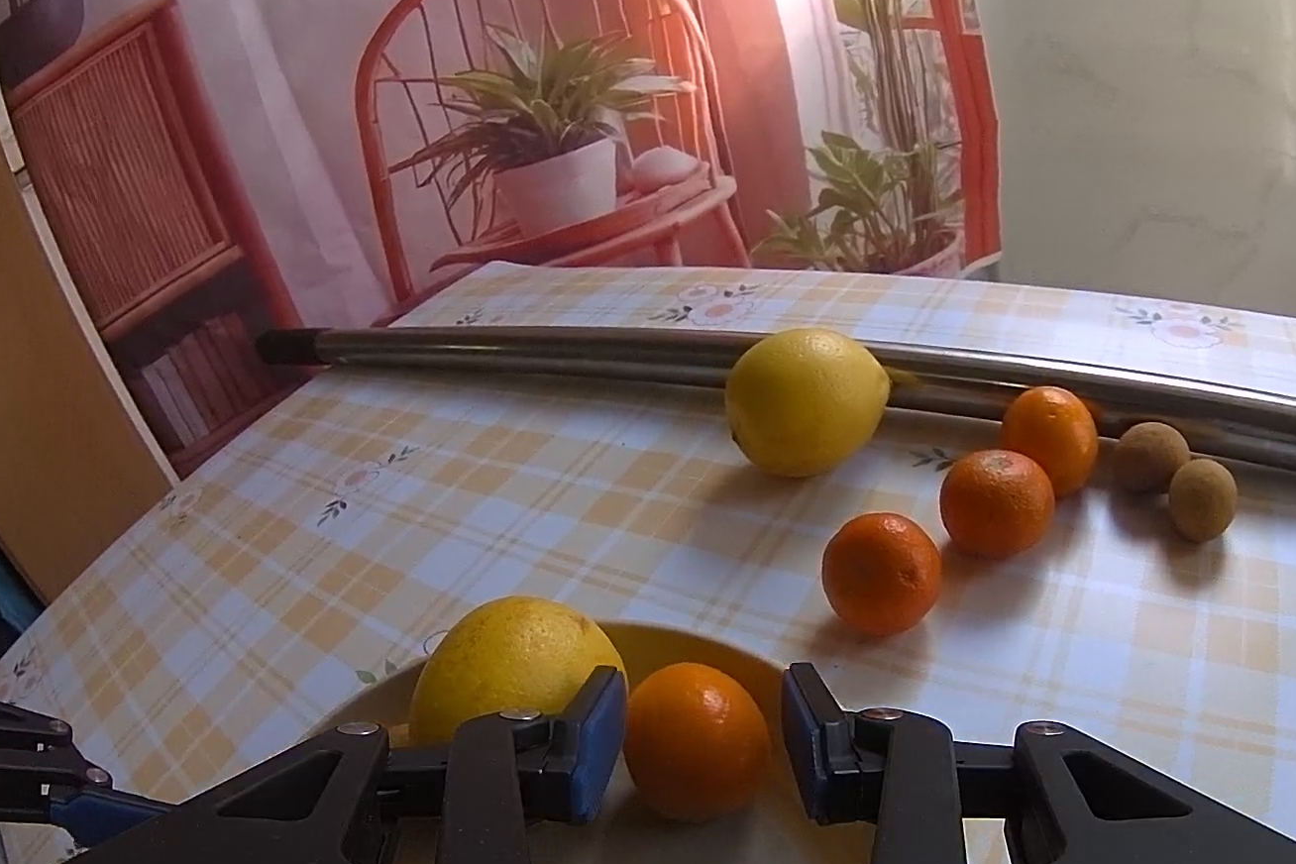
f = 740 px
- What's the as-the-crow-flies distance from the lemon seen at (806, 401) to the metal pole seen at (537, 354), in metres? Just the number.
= 0.201
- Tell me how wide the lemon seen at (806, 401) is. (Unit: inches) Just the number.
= 2.3
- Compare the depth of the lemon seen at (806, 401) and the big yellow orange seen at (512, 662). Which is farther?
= lemon
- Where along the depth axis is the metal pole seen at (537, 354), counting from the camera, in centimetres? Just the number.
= 40.3
